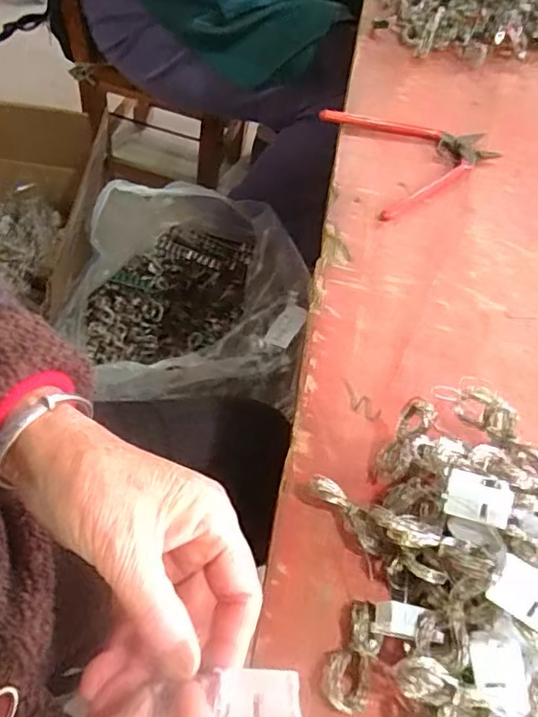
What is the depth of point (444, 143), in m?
0.480
